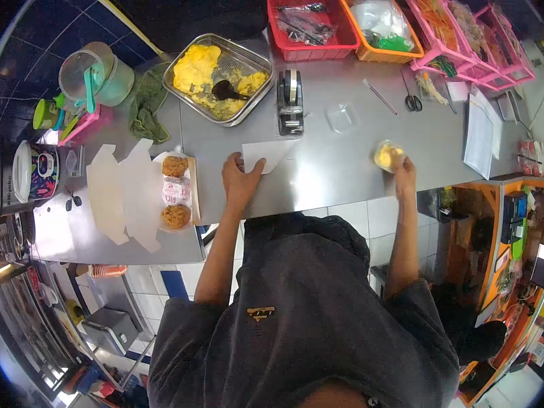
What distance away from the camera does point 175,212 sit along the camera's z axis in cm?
50.0

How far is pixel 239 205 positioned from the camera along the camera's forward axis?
16.70 inches

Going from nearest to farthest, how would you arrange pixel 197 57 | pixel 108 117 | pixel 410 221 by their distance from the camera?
pixel 410 221, pixel 197 57, pixel 108 117

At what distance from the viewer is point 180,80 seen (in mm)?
470

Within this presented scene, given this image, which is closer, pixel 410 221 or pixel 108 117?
pixel 410 221

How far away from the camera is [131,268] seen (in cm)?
147.1

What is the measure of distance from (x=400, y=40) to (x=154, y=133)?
0.761 metres

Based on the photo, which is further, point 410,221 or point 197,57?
point 197,57

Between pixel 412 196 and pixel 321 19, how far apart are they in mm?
587

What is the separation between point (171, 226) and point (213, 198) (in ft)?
0.457

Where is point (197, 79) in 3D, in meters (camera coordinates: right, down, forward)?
(-0.214, -0.353, 0.492)

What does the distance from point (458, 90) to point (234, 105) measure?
0.821 metres

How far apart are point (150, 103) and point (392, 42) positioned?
72.5 centimetres

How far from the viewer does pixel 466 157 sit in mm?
483

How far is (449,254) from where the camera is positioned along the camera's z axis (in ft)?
3.682

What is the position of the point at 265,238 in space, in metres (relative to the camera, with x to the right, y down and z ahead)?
(-0.016, 0.085, 0.514)

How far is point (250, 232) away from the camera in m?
0.640

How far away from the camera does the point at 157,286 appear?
1.490 meters

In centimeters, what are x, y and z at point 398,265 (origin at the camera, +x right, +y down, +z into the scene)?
(27.2, 13.3, 37.8)

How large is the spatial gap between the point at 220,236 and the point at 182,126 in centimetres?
34.6

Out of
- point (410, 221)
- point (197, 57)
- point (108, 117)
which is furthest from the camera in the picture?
point (108, 117)

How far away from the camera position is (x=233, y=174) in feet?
1.477

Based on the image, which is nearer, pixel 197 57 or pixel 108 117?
pixel 197 57
